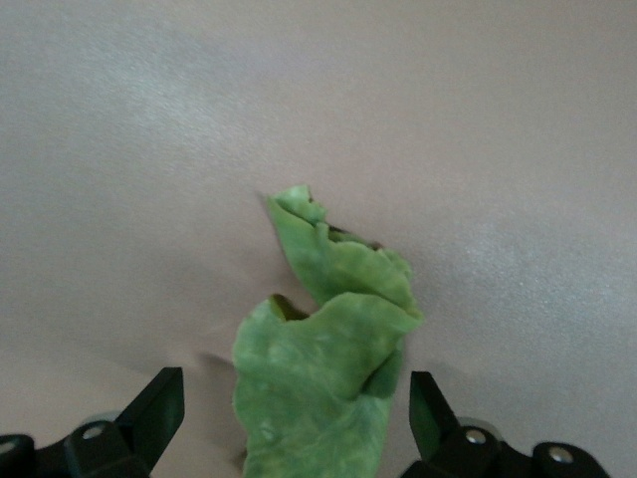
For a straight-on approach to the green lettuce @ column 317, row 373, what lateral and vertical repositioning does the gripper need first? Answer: right: 0.9 cm, up: 1.2 cm
